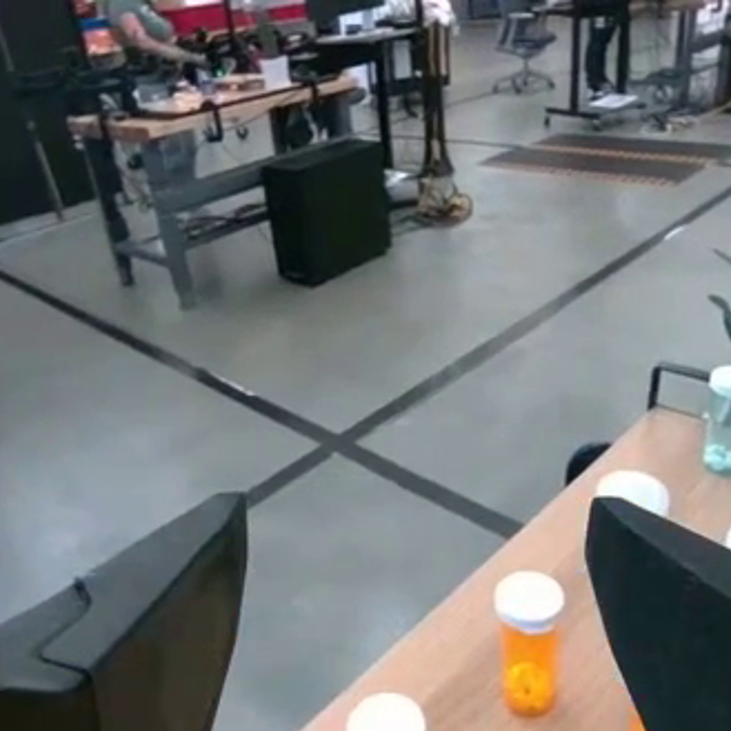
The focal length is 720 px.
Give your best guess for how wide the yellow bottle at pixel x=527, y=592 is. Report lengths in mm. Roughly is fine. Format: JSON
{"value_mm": 22}

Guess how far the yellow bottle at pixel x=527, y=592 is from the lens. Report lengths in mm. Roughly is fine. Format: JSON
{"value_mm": 284}

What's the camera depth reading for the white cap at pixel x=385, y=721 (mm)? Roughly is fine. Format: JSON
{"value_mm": 241}

